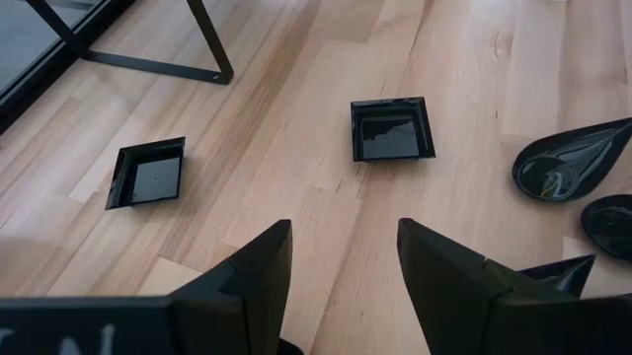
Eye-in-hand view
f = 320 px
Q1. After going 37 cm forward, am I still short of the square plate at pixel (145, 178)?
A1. Nope.

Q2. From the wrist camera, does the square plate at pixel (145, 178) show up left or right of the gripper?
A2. left

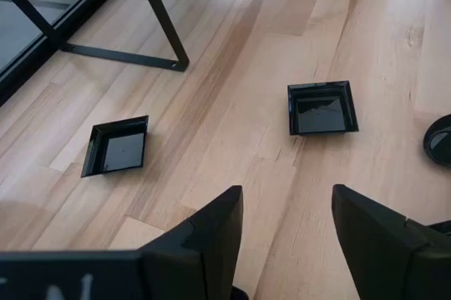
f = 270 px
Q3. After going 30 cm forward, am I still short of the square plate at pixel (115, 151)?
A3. Nope.

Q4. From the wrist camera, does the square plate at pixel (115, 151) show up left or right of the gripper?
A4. left

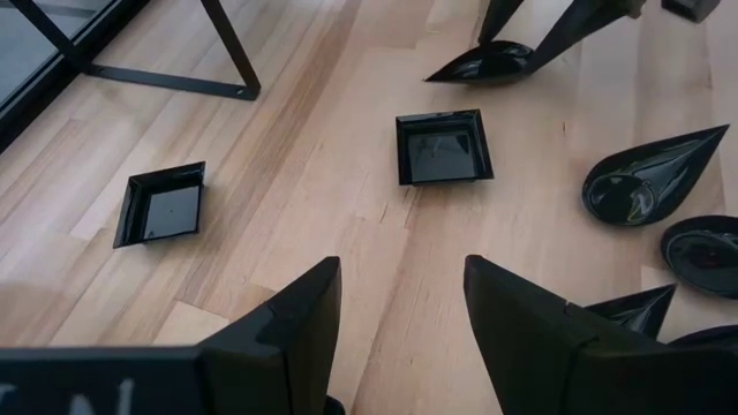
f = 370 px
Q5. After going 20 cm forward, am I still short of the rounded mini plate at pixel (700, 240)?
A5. Nope.

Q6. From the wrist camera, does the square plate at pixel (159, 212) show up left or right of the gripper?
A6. left

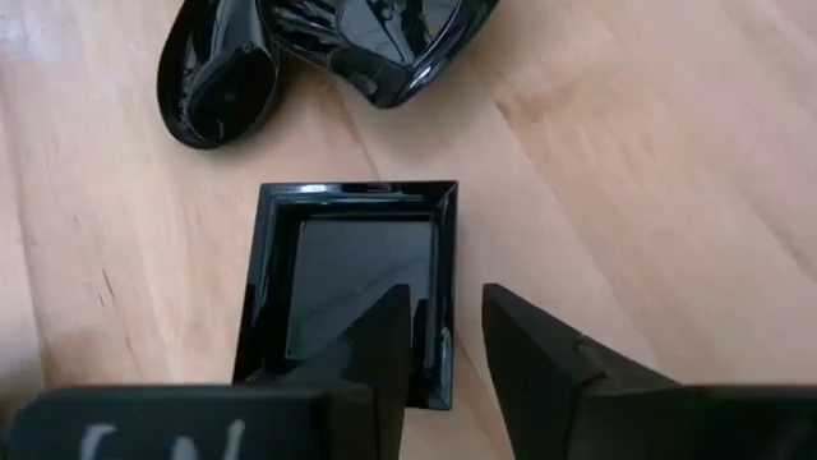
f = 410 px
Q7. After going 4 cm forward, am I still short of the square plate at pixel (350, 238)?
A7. Nope.

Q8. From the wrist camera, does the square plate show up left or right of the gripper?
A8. left

